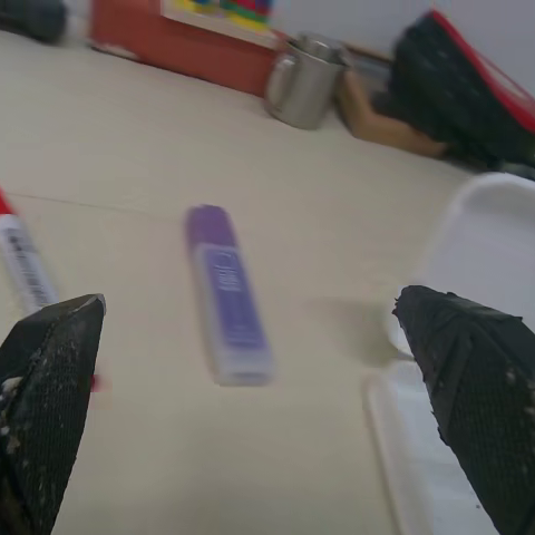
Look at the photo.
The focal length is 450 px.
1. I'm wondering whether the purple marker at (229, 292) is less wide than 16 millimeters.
no
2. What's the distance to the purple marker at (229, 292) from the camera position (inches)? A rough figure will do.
9 inches
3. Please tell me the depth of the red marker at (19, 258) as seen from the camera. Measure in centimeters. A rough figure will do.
20 centimeters
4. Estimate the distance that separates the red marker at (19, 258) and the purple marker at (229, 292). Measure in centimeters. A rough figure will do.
10 centimeters
